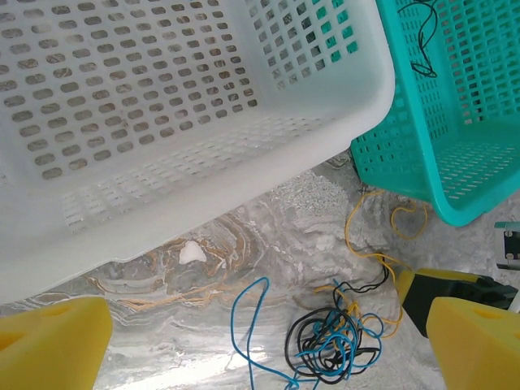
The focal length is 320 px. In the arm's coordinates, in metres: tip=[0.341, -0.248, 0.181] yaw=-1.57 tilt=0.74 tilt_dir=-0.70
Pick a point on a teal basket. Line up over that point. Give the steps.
Teal basket: pixel (444, 148)
Where the gripper would land: (155, 260)
Error right in the picture ~ 0.337 m
Error up in the picture ~ 0.120 m
Picture right, in the arm's axes = (cos(yaw), sin(yaw)) = (cos(-1.57), sin(-1.57)) = (0.001, -1.000)
Picture up, in the arm's axes = (-sin(yaw), cos(yaw)) = (1.000, 0.001)
Move = error right * picture right + error up * picture up = 0.337 * (0.001, -1.000) + 0.120 * (1.000, 0.001) = (0.120, -0.337) m
Goal = tip + move = (0.341, -0.248) + (0.120, -0.337) = (0.461, -0.585) m
Length of the move = sqrt(0.120**2 + (-0.337)**2) = 0.358 m
Lined up to begin with (within 0.02 m)? 0.358 >= 0.02, so no
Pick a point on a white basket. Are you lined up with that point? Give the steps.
White basket: pixel (154, 114)
Where the gripper would land: (155, 260)
Error right in the picture ~ -0.006 m
Error up in the picture ~ 0.106 m
Picture right, in the arm's axes = (cos(yaw), sin(yaw)) = (cos(-1.57), sin(-1.57)) = (0.001, -1.000)
Picture up, in the arm's axes = (-sin(yaw), cos(yaw)) = (1.000, 0.001)
Move = error right * picture right + error up * picture up = -0.006 * (0.001, -1.000) + 0.106 * (1.000, 0.001) = (0.106, 0.006) m
Goal = tip + move = (0.341, -0.248) + (0.106, 0.006) = (0.447, -0.242) m
Length of the move = sqrt(0.106**2 + 0.006**2) = 0.106 m
Lined up (within 0.02 m)? 0.106 >= 0.02, so no
